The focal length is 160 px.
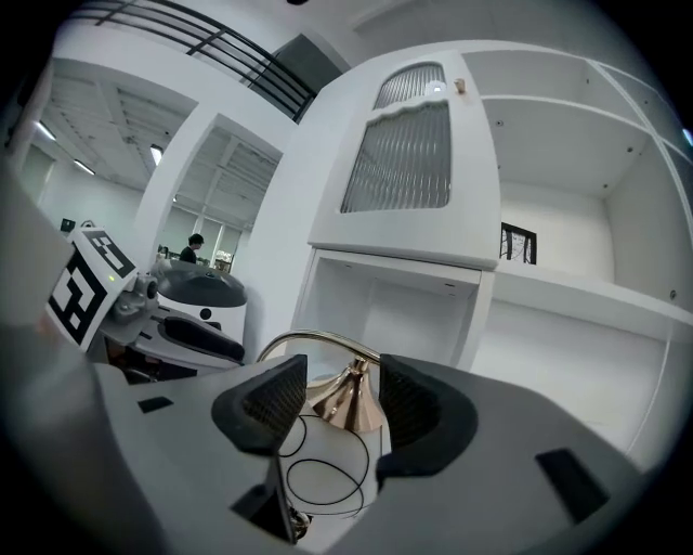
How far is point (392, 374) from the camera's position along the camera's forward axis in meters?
0.076

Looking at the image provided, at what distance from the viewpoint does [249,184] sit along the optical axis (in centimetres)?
240.8

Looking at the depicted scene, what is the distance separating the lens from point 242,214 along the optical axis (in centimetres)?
394.3

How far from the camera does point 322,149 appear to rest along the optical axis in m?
0.927

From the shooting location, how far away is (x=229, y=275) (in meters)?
0.762

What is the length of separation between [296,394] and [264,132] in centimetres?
202.2

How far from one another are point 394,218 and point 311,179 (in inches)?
35.71

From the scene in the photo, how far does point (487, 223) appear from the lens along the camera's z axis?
0.438ft

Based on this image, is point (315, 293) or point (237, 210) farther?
point (237, 210)

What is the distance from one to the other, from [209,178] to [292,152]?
7.037ft

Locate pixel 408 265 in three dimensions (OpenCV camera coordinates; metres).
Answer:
(0.080, -0.013, 0.201)

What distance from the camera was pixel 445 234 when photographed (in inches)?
6.37

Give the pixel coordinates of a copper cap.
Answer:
[352,401]

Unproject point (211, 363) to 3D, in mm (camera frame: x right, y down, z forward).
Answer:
(-120, 79, 110)

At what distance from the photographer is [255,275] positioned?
1081 millimetres

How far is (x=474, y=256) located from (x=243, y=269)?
152.3 cm

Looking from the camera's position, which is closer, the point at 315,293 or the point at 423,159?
the point at 423,159

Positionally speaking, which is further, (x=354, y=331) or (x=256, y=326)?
(x=256, y=326)
